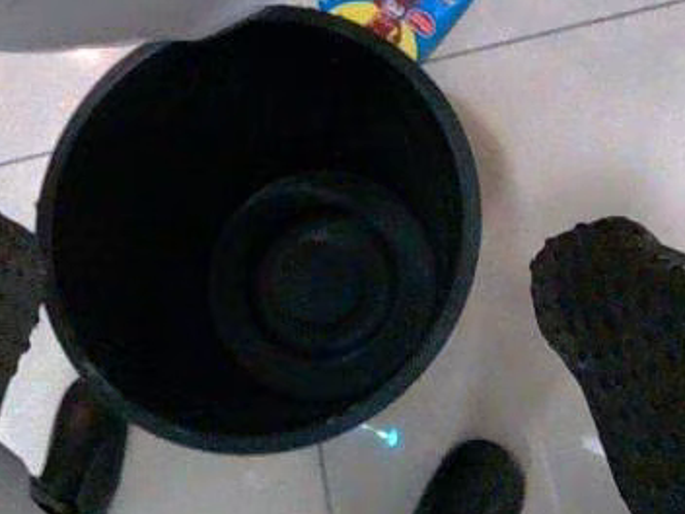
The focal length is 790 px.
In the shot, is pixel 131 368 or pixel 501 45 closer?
pixel 131 368

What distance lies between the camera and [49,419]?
2.290ft

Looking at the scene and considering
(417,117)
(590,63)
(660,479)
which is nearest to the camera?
(660,479)

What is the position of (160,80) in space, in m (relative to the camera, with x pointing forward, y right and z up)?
(0.491, -0.117, 0.113)

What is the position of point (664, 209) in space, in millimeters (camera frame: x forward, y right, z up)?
(654, 251, 39)

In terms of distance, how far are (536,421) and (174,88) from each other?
380 millimetres

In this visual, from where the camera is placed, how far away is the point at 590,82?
672 millimetres

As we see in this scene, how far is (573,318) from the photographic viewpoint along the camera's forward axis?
0.103 m

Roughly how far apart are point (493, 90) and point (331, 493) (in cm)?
36.1

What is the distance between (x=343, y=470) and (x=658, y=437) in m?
0.598

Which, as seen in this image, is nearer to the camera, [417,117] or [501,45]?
[417,117]

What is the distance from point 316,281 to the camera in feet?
2.224

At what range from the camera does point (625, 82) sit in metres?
0.669

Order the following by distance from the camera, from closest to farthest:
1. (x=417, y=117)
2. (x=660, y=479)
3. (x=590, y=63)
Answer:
(x=660, y=479)
(x=417, y=117)
(x=590, y=63)

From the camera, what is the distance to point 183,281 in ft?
2.096

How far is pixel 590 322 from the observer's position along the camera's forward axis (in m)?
0.099

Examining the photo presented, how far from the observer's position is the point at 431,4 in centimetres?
68.6

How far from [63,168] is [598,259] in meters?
0.426

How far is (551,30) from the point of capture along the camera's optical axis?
0.682m

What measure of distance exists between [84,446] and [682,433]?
0.645 meters

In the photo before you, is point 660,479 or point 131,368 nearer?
point 660,479

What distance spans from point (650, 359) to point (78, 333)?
419mm

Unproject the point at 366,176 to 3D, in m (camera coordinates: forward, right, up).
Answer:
(0.663, 0.019, 0.068)
